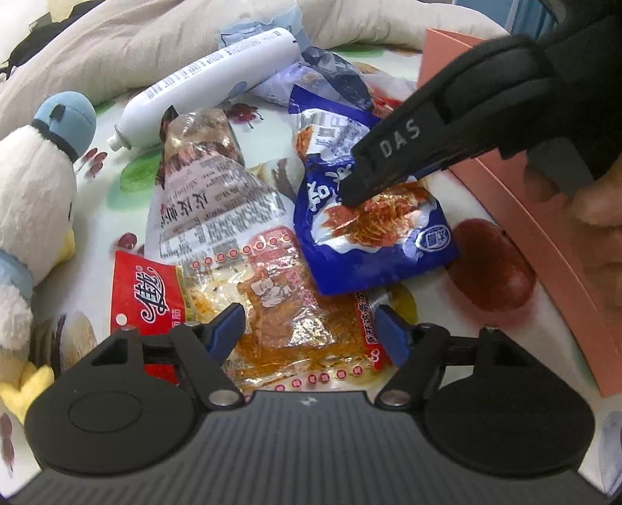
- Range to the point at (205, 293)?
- 162 mm
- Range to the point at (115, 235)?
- 193 mm
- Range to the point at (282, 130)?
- 273 mm
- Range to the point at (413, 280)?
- 178 mm
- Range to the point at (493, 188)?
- 205 mm
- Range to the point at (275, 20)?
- 328 mm
